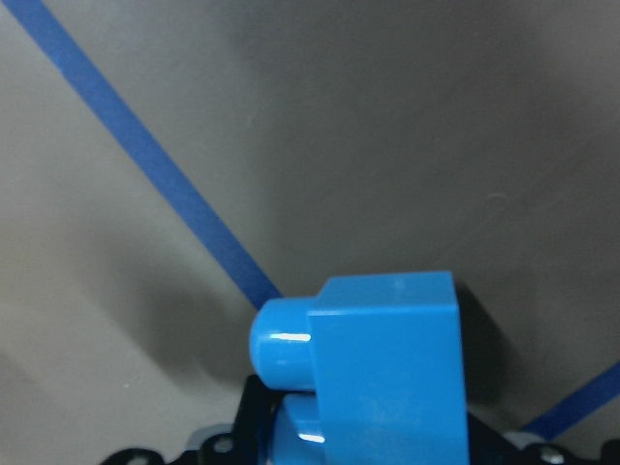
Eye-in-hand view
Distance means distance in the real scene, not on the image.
Prompt: Please estimate how far the spot at pixel (208, 66) lies from the spot at pixel (171, 241).
Response: 56 mm.

Prompt: In three-dimensional space, how far apart are the spot at pixel (343, 354) and the spot at pixel (125, 123)?
Response: 97 mm.

Prompt: How far away from the viewer does the spot at pixel (171, 241) sit?
Response: 146 mm.

Prompt: Measure the straight-line distance from the spot at pixel (505, 251) to the spot at pixel (77, 420).
Response: 156 mm.

Prompt: What's the camera's distance to the spot at pixel (208, 66)?
Response: 137 mm.

Prompt: how much further back is the spot at pixel (125, 123) compared to the spot at pixel (415, 423)
Response: 26 mm.

Prompt: Depth estimate for the spot at pixel (343, 354), please.
Response: 114 mm.

